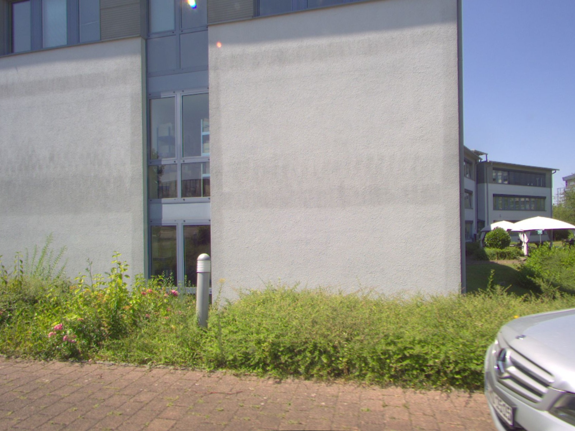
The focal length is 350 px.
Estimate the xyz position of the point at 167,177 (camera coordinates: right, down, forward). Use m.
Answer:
(-3.32, -1.00, 9.94)

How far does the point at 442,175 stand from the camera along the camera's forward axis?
7366 millimetres

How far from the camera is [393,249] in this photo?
7.62 m

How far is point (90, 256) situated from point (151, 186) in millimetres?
2474

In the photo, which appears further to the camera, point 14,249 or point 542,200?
point 542,200

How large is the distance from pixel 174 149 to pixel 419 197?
664cm

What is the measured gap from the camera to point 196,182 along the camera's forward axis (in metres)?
10.4

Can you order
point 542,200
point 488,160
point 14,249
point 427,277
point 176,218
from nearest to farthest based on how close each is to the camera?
point 427,277
point 176,218
point 14,249
point 488,160
point 542,200

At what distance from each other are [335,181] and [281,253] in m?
2.03

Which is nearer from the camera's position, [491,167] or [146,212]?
[146,212]

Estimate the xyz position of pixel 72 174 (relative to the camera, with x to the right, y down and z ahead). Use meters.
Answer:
(-5.85, -1.06, 9.95)

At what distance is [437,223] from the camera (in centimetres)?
739

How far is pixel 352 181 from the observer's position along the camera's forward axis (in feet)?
25.9

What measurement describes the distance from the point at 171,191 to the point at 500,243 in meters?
22.6

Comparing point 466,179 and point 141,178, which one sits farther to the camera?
point 141,178

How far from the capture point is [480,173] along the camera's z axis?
140ft

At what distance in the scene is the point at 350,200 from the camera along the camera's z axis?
25.9 ft

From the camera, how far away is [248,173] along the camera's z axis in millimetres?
8564

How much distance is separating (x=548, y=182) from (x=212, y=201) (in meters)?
55.5

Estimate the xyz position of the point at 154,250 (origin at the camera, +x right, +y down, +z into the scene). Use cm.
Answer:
(-360, 92, 977)

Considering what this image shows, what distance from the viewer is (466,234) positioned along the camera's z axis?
754cm

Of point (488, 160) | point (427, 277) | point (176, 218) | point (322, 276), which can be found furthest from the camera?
point (488, 160)

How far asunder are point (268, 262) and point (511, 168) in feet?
154
